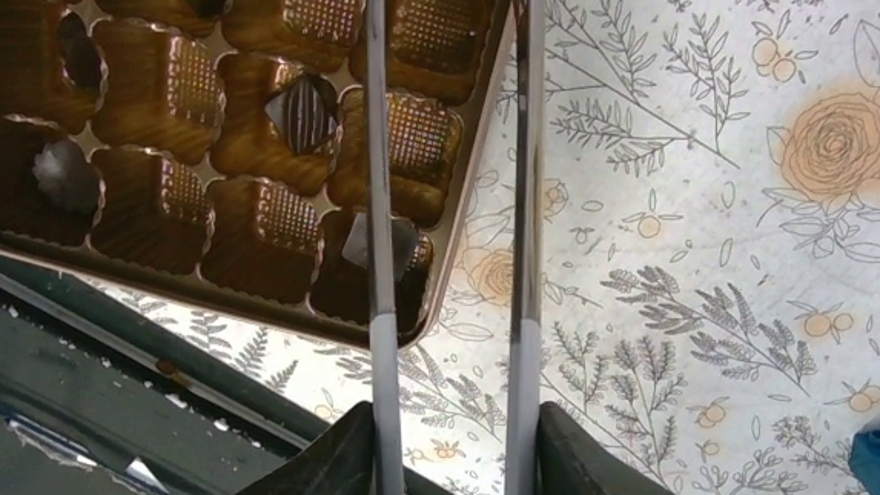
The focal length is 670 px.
my fingertips and the golden-brown gridded tin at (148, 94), less than 30 centimeters apart? Return a boolean.
=> true
